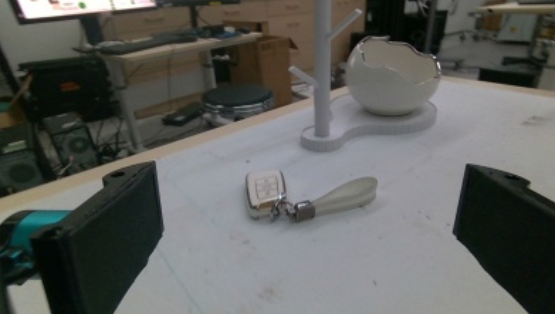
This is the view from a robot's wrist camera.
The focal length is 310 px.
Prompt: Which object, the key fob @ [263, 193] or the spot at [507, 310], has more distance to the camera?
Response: the key fob @ [263, 193]

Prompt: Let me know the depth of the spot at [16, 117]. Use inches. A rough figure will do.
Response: approx. 71 in

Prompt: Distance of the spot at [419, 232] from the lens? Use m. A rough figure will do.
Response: approx. 0.26 m

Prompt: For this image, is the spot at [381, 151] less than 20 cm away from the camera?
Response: no

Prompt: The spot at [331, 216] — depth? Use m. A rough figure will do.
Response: approx. 0.28 m

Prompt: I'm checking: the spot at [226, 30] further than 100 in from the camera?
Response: no

